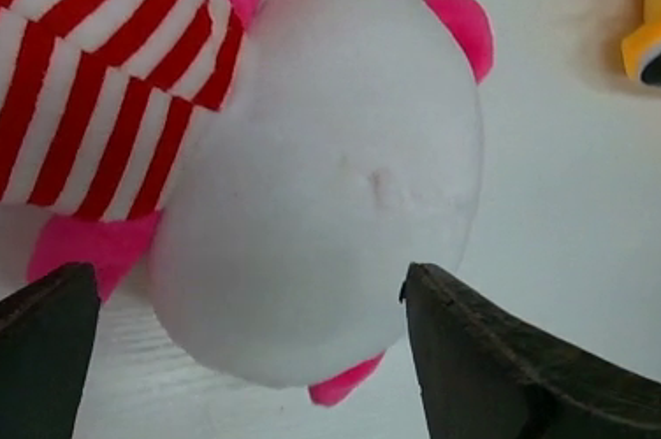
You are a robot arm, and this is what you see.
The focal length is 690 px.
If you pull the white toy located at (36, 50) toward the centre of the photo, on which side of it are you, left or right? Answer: right
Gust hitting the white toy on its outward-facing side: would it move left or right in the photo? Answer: right
